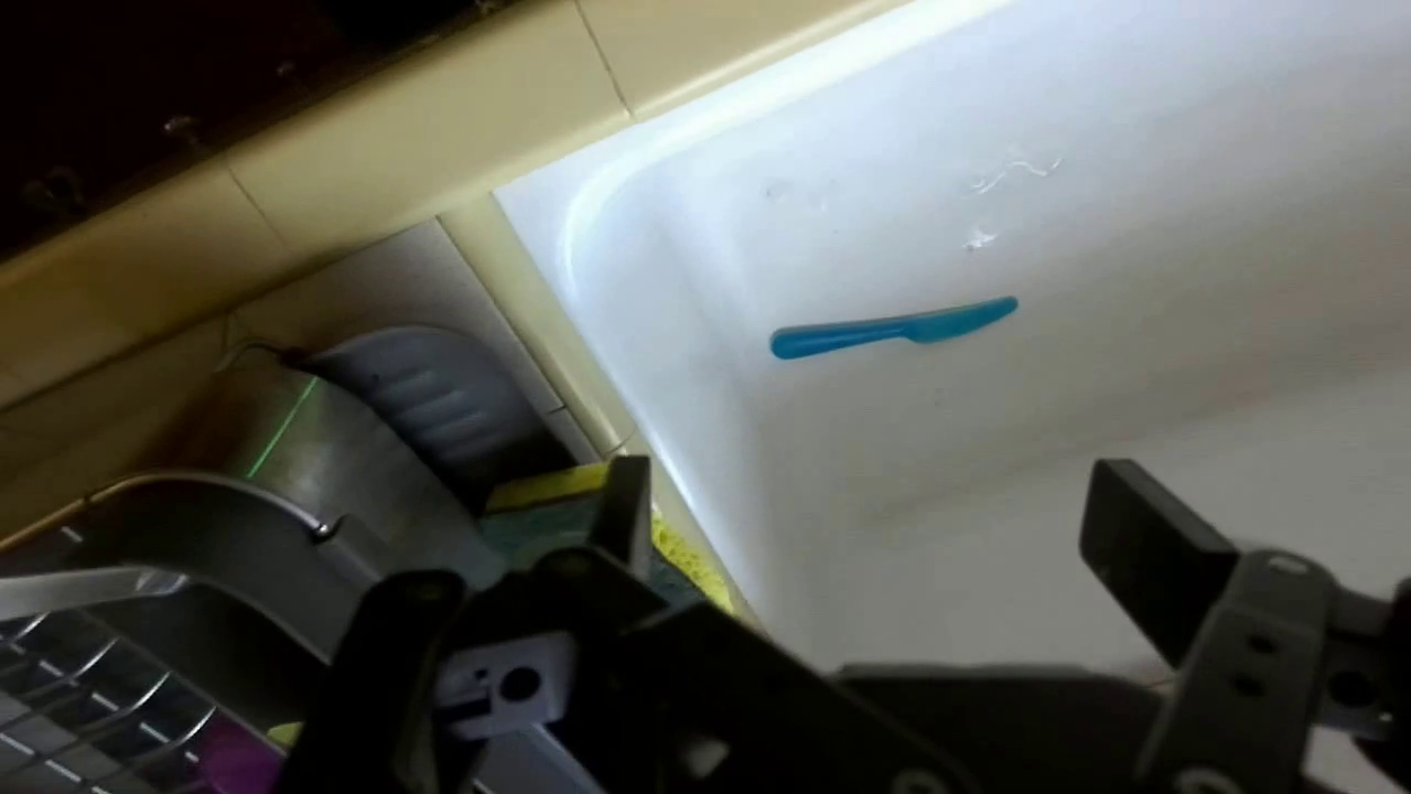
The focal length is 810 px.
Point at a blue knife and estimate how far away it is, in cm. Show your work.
Location: (893, 330)
Opposite edges: (769, 347), (1011, 314)
Apparent size = sqrt((1011 - 769)^2 + (347 - 314)^2) = 244 px
Real size: about 16.9 cm
Depth = focal length * real size / apparent size = 810 * 16.9 / 244 = 56.1 cm
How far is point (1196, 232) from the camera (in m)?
0.533
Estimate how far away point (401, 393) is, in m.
0.335
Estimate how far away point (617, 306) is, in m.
0.420
